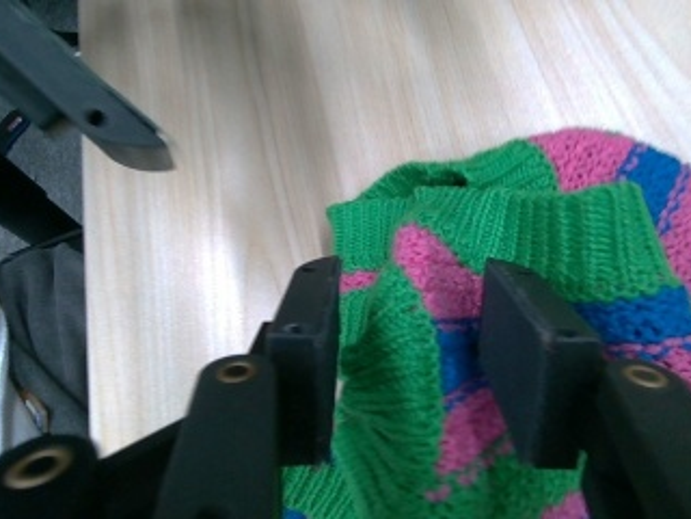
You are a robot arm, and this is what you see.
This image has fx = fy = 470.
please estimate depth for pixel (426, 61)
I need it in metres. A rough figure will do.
Approximately 0.19 m
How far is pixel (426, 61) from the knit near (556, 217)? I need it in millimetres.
Approximately 110 mm
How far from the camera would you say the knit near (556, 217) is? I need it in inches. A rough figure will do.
Approximately 4 in
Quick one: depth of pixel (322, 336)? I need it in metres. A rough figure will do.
Approximately 0.07 m
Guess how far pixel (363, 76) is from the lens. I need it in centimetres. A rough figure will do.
Approximately 19 cm
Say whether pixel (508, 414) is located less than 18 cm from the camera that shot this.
Yes
